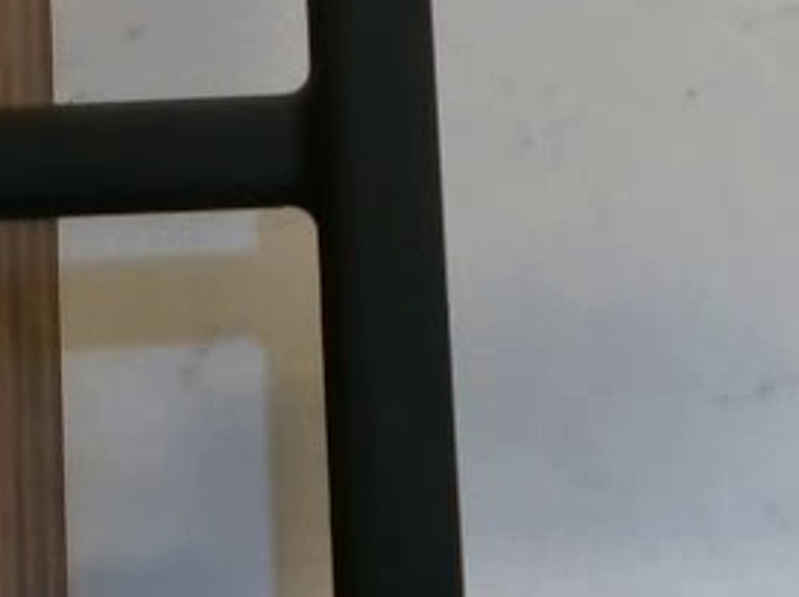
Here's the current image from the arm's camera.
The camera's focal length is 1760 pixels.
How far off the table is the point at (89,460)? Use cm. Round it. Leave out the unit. 0
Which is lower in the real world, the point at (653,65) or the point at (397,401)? point at (653,65)
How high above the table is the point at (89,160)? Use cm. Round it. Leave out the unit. 9
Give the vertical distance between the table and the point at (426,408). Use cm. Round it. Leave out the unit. 9
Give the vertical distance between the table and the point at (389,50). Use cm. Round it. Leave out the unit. 9
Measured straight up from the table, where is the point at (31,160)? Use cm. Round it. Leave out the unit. 9
